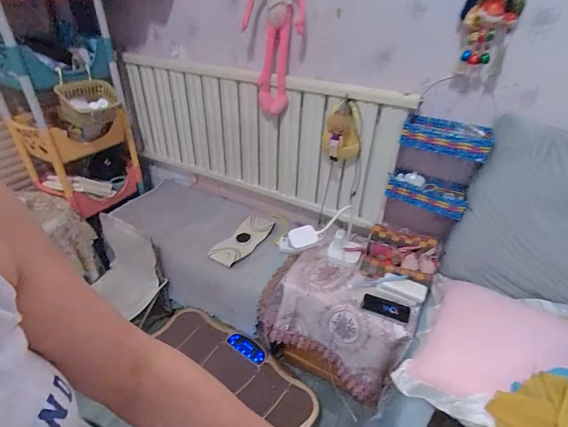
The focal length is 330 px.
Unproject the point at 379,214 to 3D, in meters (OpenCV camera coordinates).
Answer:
(0.377, 0.003, 1.292)

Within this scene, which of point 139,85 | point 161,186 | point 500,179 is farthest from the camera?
point 161,186

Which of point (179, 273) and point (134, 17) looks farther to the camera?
point (179, 273)

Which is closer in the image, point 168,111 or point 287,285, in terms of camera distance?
point 287,285

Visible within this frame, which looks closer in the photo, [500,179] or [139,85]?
[500,179]

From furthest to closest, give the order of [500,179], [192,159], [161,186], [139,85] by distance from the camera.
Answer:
[161,186]
[192,159]
[139,85]
[500,179]

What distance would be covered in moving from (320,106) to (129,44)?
0.748m

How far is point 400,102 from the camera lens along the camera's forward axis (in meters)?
1.022

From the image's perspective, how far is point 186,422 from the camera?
0.353 meters

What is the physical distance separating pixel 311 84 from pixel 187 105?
1.737 feet

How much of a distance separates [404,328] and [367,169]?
55.6cm

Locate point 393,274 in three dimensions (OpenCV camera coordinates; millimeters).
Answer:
(370, 204, 1096)

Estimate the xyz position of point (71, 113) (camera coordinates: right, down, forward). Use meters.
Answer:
(-0.735, -0.344, 1.126)

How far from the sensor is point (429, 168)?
1.267m

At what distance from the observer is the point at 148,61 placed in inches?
48.46

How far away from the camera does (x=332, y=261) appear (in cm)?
122.6

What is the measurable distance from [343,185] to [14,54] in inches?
44.42

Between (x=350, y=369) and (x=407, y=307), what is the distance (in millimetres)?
297

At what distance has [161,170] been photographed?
5.449 feet

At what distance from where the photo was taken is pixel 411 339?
3.179 feet

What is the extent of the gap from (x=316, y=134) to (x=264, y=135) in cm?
21.3

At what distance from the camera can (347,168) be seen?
1223mm

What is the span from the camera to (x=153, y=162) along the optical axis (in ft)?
5.376
